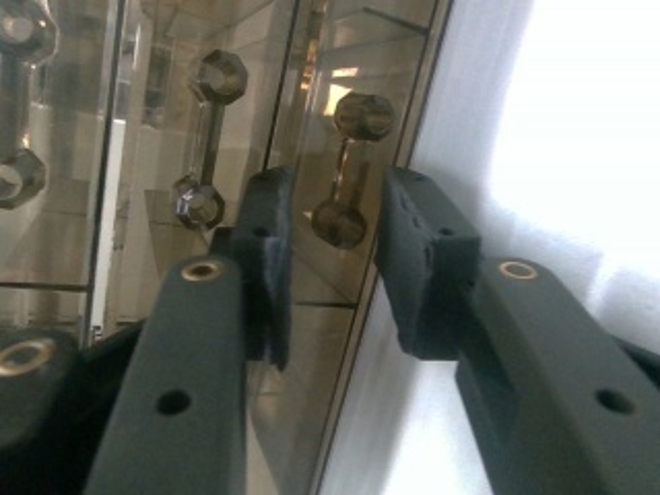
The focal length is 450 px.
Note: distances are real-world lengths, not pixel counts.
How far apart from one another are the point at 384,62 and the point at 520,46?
0.028m

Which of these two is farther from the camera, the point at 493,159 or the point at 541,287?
the point at 493,159

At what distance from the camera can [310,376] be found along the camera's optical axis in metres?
0.122

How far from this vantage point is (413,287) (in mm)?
77

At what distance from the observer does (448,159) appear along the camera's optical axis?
0.340ft

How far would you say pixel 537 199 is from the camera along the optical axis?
0.272 ft

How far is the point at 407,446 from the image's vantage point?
0.107 metres

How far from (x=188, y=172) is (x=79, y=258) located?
2.8 cm

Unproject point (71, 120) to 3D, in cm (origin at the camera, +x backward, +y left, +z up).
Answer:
(-7.9, 4.8, 2.3)

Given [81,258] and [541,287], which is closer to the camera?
[541,287]

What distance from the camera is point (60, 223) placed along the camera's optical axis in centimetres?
8.5

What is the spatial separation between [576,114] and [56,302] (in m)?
0.105

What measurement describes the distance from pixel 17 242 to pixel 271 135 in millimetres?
54

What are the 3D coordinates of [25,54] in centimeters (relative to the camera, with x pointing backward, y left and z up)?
(-7.3, 5.2, 3.3)

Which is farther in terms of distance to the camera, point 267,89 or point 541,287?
point 267,89

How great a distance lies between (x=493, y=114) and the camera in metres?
0.093

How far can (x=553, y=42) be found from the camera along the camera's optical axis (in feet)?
0.271

